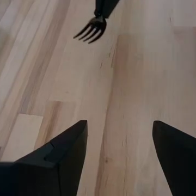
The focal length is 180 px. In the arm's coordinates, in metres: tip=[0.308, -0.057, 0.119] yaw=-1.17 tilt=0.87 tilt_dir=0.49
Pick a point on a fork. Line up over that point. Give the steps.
Fork: pixel (92, 29)
Going straight down, the gripper lands at: (125, 164)
Error right in the picture ≈ -0.030 m
Error up in the picture ≈ 0.136 m
Picture right, in the arm's axes = (cos(yaw), sin(yaw)) = (cos(-1.17), sin(-1.17)) = (0.390, -0.921)
Picture up, in the arm's axes = (-sin(yaw), cos(yaw)) = (0.921, 0.390)
Move = error right × picture right + error up × picture up = -0.030 × (0.390, -0.921) + 0.136 × (0.921, 0.390) = (0.114, 0.081) m
Target = tip + move = (0.308, -0.057) + (0.114, 0.081) = (0.422, 0.024) m
Length of the move = √(0.114² + 0.081²) = 0.140 m
Lined up before moving (within 0.02 m)? 0.140 ≥ 0.02, so no
